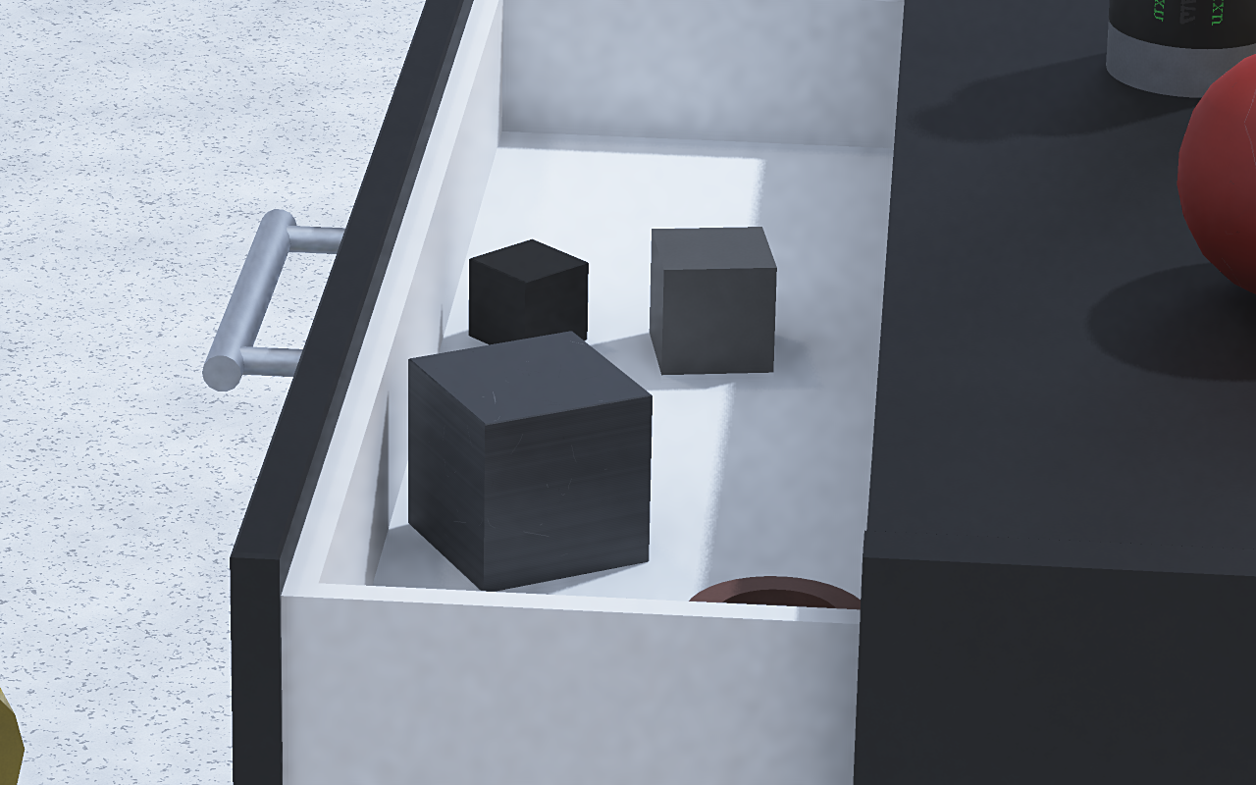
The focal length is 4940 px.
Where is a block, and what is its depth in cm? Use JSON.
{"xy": [529, 460], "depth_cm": 130.1}
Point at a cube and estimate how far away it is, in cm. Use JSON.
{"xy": [712, 300], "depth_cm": 144.3}
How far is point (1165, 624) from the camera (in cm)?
114.8
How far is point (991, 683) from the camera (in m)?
1.157
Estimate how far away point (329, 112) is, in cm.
267.3
